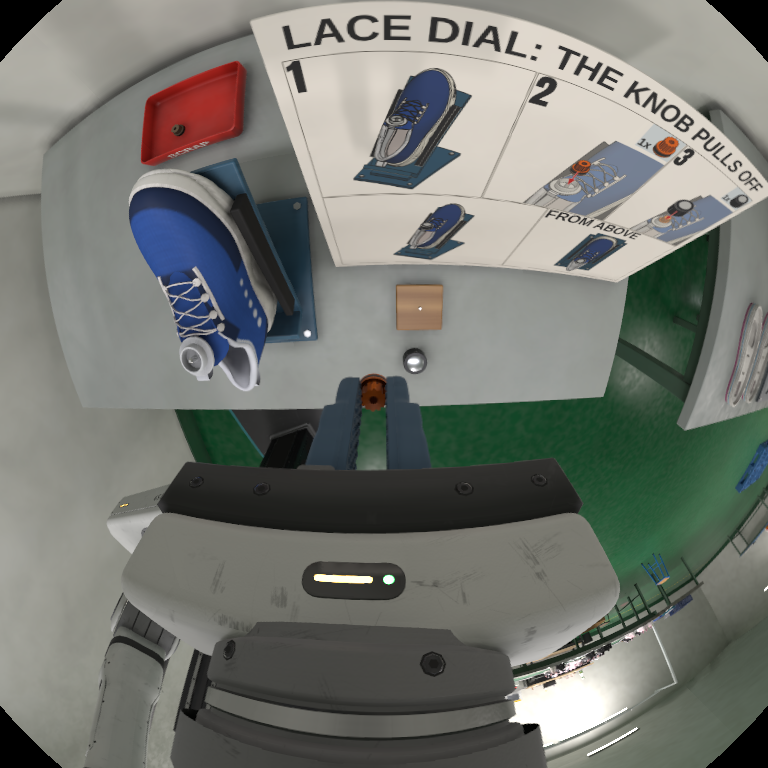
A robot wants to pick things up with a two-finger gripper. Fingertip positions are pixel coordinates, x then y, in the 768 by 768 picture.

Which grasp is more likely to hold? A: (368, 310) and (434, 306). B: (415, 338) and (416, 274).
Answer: B

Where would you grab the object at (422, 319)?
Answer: [[415, 335], [423, 276]]

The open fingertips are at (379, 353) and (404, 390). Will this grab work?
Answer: No

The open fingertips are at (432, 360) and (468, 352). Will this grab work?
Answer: No

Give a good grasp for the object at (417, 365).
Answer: [[395, 363], [432, 353]]

